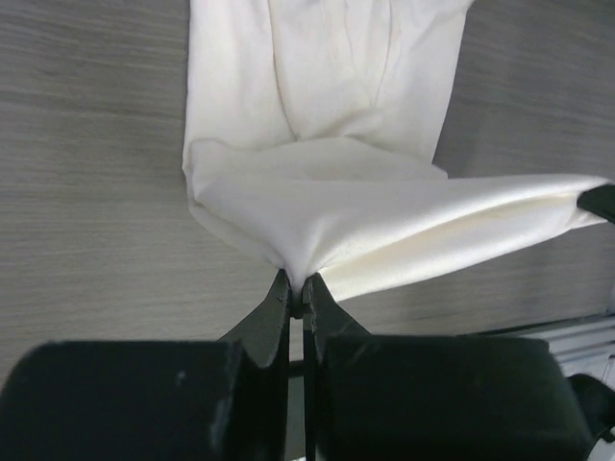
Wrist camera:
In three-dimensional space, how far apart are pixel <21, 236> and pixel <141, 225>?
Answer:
About 3.1 inches
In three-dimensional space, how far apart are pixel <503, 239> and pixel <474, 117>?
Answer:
About 9.5 inches
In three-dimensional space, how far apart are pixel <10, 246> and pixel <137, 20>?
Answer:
About 7.2 inches
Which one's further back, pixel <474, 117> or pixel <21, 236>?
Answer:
Pixel <474, 117>
